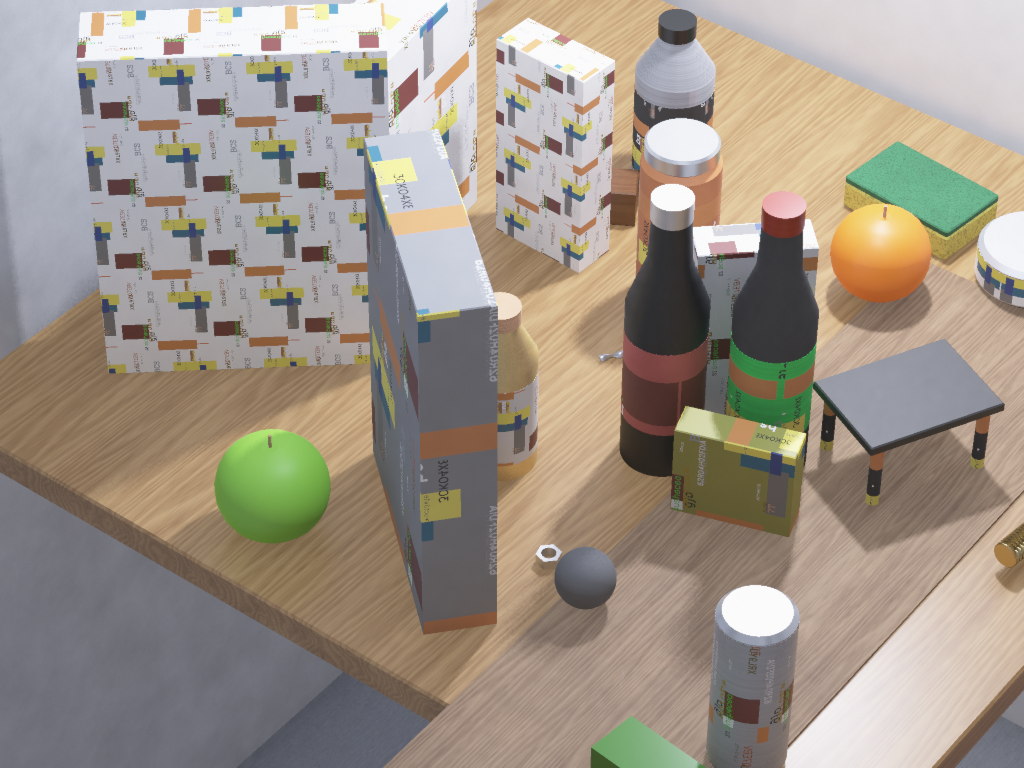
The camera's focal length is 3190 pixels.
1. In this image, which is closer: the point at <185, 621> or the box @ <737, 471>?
the box @ <737, 471>
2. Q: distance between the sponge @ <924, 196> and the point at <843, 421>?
~0.31 metres
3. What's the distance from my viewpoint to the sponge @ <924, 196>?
~2.50 metres
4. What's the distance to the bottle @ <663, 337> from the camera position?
~2.21 metres
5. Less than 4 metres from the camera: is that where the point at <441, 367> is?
yes
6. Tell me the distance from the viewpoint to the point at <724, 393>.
~2.32 metres
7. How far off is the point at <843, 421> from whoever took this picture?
~2.25 metres
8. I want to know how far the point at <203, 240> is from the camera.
~2.30 metres
